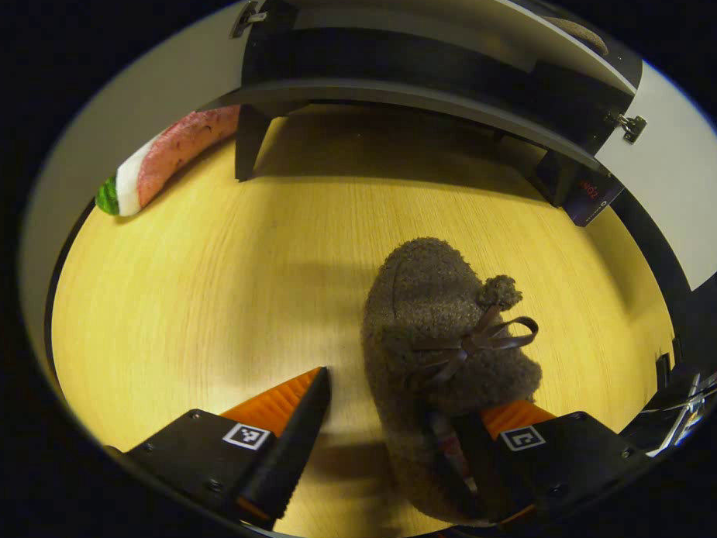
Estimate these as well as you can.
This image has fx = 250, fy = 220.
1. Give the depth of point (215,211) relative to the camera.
~0.215 metres
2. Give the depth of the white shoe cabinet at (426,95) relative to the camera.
~0.153 metres
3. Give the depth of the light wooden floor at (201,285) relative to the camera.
~0.172 metres
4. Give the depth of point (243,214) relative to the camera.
~0.215 metres
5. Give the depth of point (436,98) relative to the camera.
~0.151 metres
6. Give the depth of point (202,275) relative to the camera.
~0.177 metres
